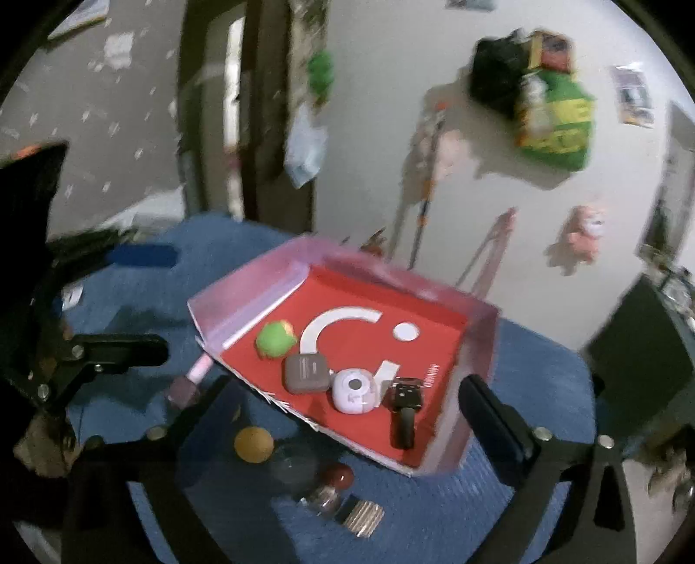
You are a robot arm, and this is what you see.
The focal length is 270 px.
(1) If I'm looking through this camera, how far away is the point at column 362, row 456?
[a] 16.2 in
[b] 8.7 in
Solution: b
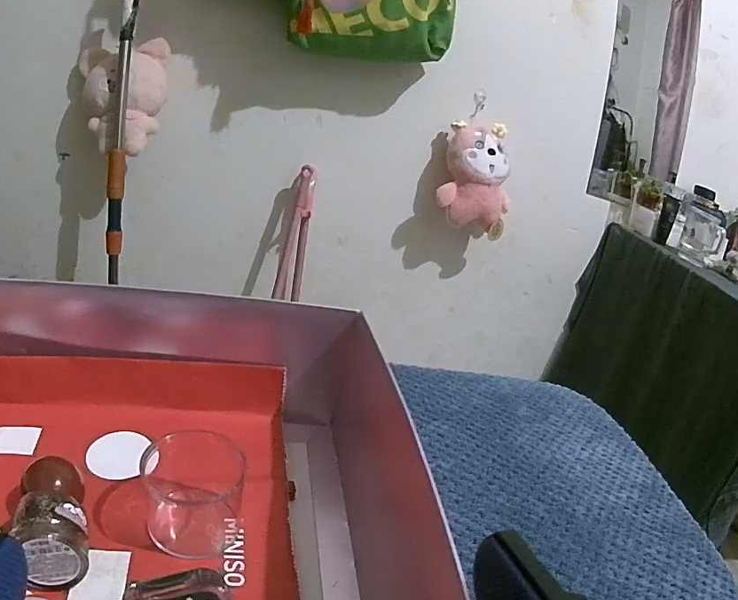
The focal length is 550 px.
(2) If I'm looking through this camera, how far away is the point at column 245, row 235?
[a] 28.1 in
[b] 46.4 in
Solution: b
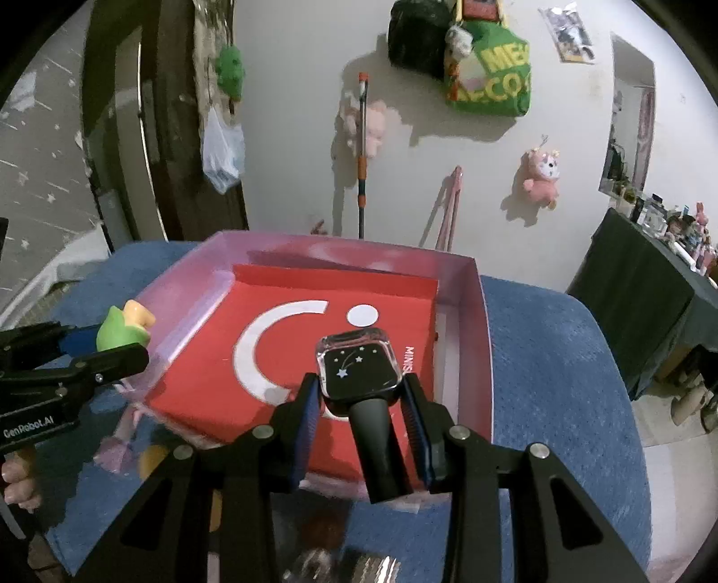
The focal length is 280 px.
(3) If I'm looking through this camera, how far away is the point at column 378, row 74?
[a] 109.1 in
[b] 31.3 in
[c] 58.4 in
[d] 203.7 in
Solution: b
